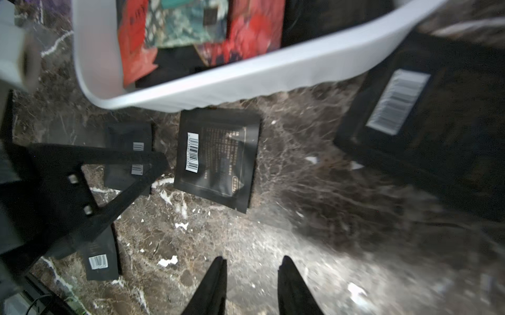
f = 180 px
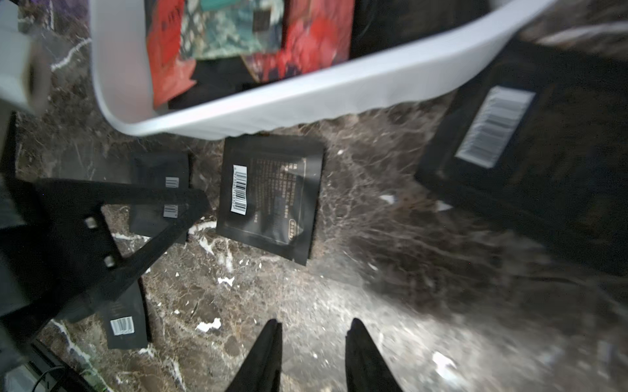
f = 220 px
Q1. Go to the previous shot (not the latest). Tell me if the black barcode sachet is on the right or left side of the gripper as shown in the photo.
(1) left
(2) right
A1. 2

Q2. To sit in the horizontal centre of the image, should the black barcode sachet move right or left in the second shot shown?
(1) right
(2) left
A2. 2

